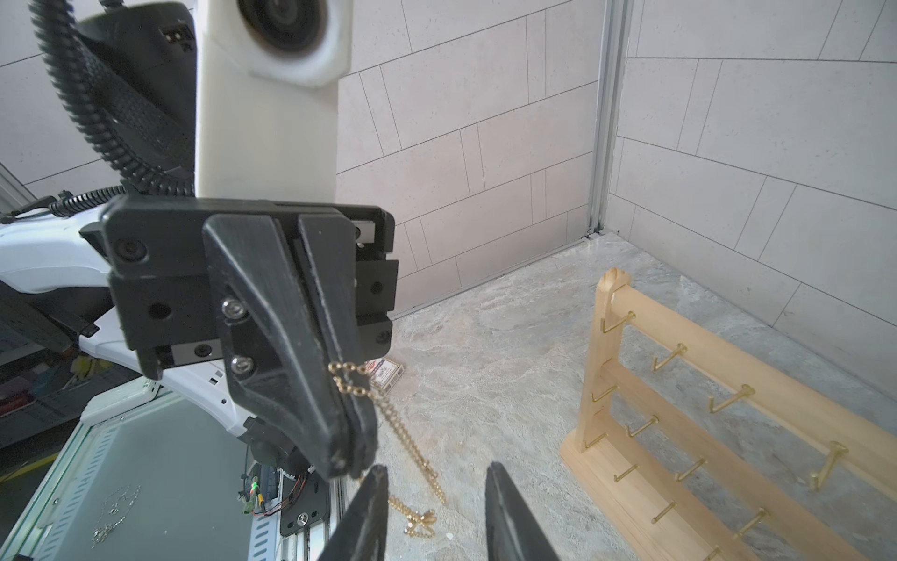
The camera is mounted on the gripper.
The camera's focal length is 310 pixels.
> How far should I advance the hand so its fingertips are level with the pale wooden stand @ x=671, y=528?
4.8 in
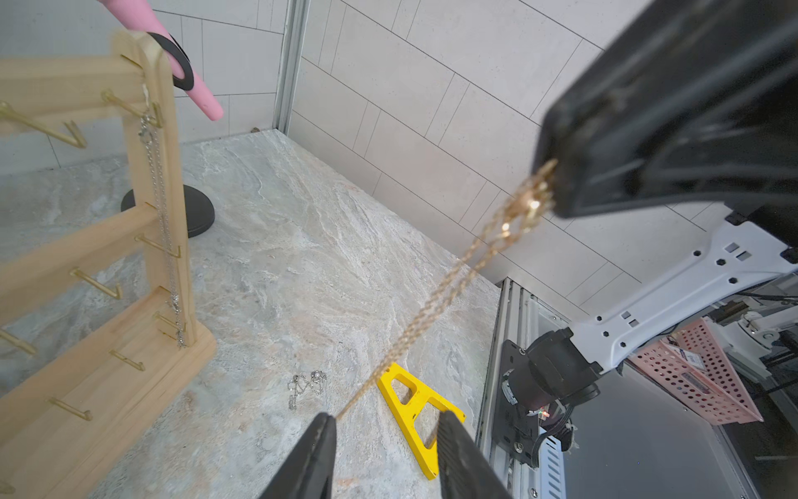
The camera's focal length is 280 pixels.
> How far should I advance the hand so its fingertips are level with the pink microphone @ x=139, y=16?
10.9 in
